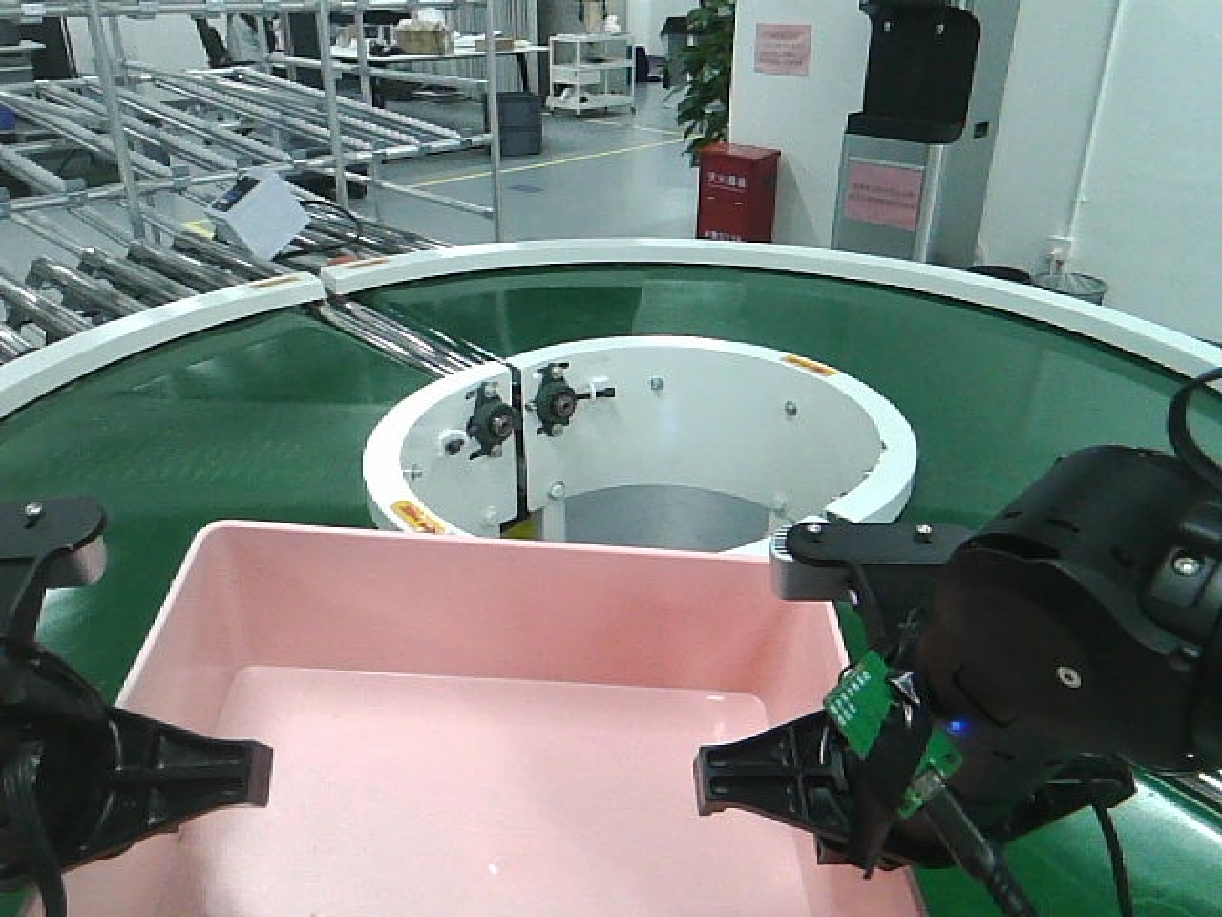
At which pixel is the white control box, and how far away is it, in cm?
(252, 207), 200.9 cm
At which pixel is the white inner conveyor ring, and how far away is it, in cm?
(667, 438), 140.3 cm
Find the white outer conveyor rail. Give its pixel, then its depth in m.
(44, 371), 1.263 m
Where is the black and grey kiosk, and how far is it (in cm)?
(907, 191), 331.9 cm
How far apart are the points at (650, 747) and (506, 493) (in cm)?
83.4
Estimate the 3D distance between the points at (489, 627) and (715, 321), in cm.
111.1
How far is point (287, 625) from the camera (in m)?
0.511
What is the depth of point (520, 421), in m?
1.305
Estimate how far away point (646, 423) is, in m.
1.396
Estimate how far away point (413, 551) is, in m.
0.484
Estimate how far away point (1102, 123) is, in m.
3.309
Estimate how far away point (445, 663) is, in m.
0.530
